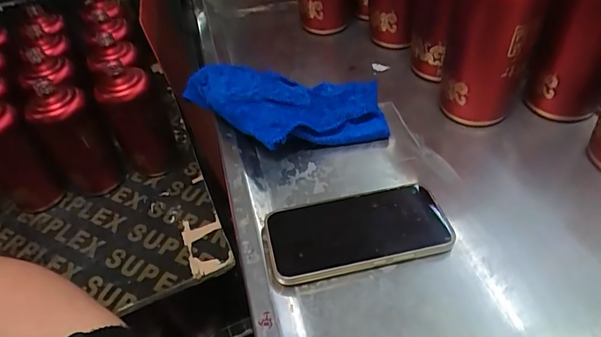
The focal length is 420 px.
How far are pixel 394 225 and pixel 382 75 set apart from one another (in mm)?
258

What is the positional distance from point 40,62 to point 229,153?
13.89 inches

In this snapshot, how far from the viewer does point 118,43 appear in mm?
613

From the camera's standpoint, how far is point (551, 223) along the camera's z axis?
0.390 metres

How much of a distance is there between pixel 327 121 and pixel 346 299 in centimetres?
19.6

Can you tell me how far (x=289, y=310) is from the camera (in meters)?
0.336

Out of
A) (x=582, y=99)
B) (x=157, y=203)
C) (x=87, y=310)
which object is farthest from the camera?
(x=157, y=203)

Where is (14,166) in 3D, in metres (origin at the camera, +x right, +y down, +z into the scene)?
(-0.392, -0.002, 0.582)

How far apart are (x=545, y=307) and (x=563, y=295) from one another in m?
0.021

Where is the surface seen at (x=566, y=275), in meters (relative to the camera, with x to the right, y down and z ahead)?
(0.218, 0.088, 0.349)

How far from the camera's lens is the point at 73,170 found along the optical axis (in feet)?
1.944

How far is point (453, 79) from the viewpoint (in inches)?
18.32

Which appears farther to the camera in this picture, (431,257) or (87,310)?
(431,257)

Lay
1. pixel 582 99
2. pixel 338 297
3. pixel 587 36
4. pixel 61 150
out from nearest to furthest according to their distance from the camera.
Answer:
pixel 338 297 → pixel 587 36 → pixel 582 99 → pixel 61 150

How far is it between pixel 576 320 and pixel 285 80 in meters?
0.372

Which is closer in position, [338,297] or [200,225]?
[338,297]

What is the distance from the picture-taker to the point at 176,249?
0.574 metres

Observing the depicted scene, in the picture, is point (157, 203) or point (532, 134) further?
point (157, 203)

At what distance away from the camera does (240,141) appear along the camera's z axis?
1.501 ft

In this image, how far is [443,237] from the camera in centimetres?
36.1

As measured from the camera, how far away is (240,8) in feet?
2.164

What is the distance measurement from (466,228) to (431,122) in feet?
0.511

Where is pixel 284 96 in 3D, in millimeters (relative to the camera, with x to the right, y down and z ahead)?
(-17, -80, 471)
